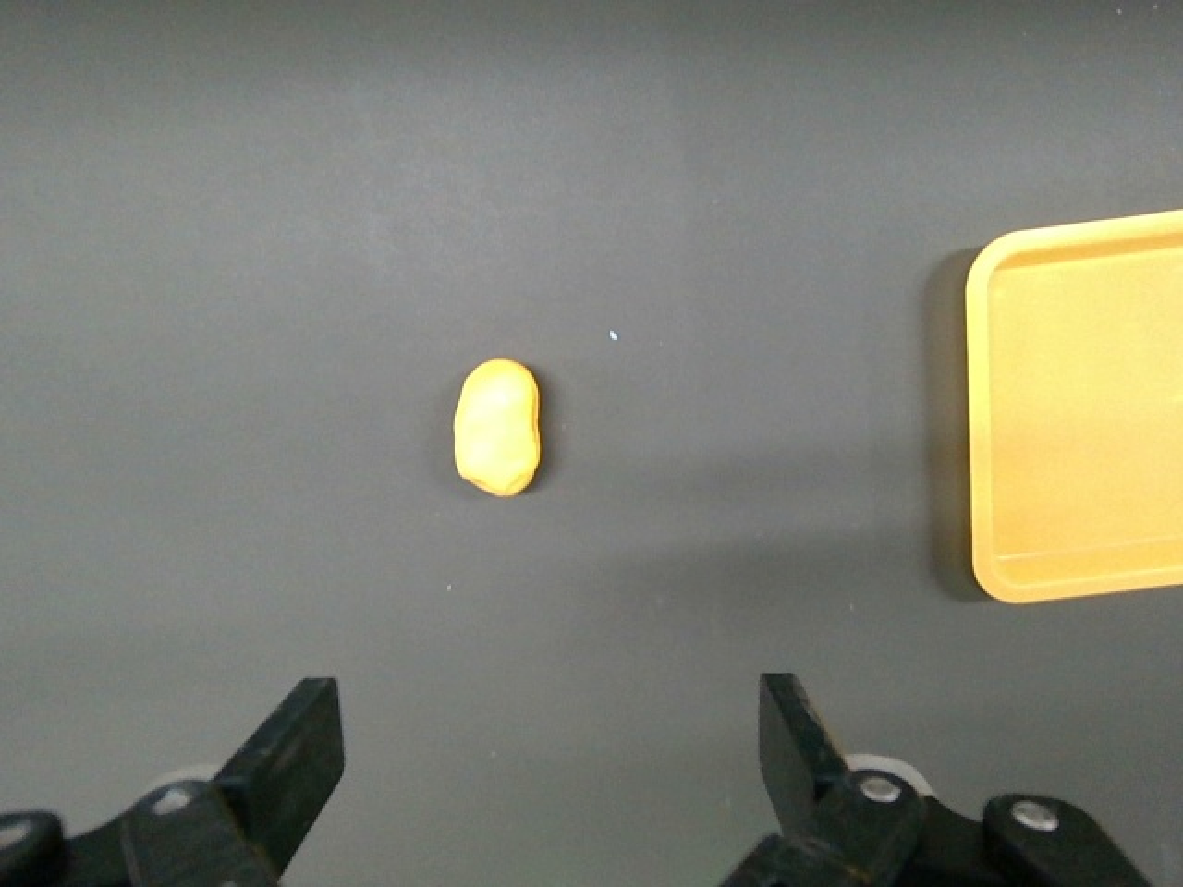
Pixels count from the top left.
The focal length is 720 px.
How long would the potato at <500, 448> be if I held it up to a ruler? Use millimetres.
94 millimetres.
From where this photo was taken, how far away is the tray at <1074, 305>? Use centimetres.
50.5 centimetres.
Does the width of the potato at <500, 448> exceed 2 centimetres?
Yes.
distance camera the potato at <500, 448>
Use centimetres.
47.8 centimetres.
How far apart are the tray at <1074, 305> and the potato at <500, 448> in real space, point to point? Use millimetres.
418 millimetres.
